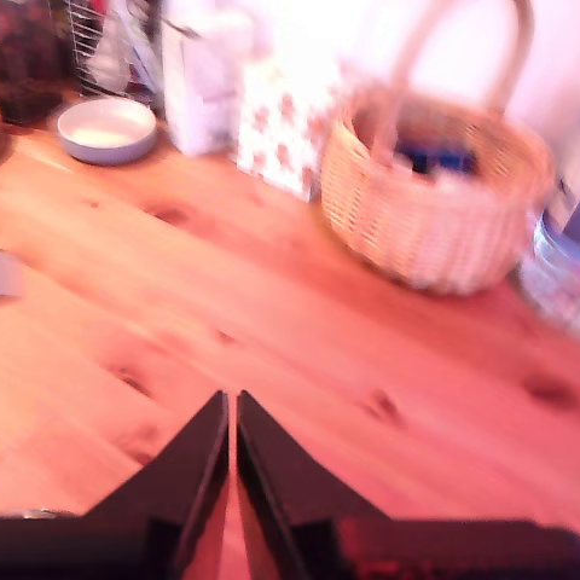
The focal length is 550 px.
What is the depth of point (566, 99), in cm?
53.0
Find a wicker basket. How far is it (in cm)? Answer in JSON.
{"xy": [436, 238], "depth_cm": 48.8}
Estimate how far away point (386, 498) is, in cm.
39.3
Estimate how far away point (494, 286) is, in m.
0.56
